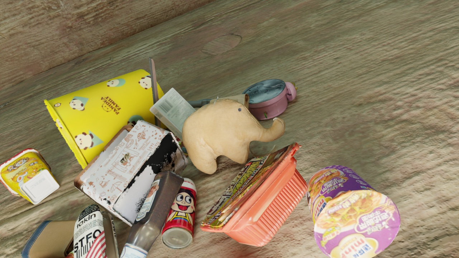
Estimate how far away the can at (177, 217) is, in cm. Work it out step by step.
Opposite edges: (184, 177), (175, 248)
Actual size ~ 13.1 cm
Size in pixels = sqrt((184 - 175)**2 + (248 - 177)**2) = 72 px
Focal length ~ 330 px
Depth = focal length * actual size / size in pixels = 330 * 13.1 / 72 = 60.0 cm
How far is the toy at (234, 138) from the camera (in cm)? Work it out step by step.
Opposite edges: (182, 132), (284, 132)
Actual size ~ 20.6 cm
Size in pixels = 284 - 182 = 102 px
Depth = focal length * actual size / size in pixels = 330 * 20.6 / 102 = 66.6 cm
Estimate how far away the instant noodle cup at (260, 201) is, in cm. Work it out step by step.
Opposite edges: (300, 145), (230, 237)
Actual size ~ 17.6 cm
Size in pixels = sqrt((300 - 230)**2 + (237 - 145)**2) = 116 px
Depth = focal length * actual size / size in pixels = 330 * 17.6 / 116 = 50.1 cm
